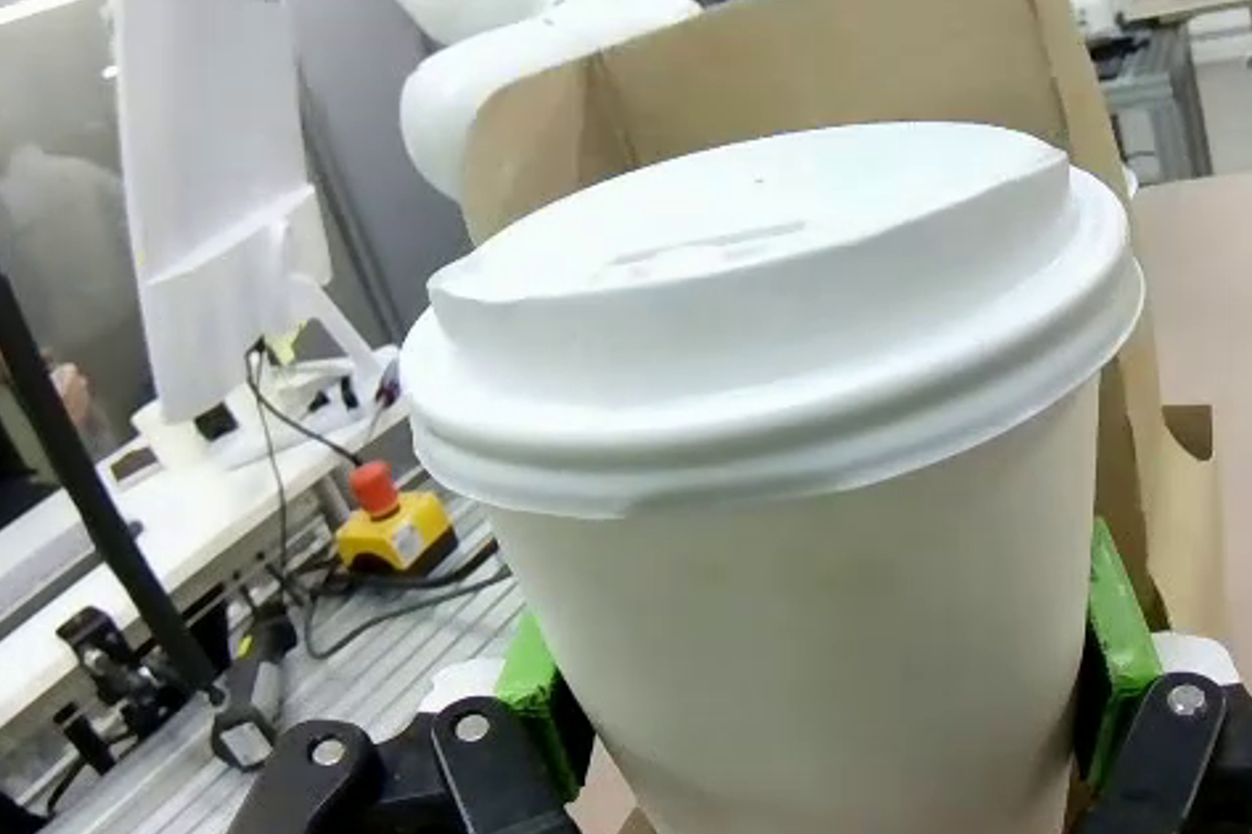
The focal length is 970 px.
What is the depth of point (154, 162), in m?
0.66
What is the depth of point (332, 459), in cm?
84.4
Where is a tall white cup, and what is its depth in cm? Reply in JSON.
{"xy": [763, 393], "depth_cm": 7.3}
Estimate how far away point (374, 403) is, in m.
0.91
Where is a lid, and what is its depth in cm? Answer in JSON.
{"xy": [792, 313], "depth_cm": 7.3}
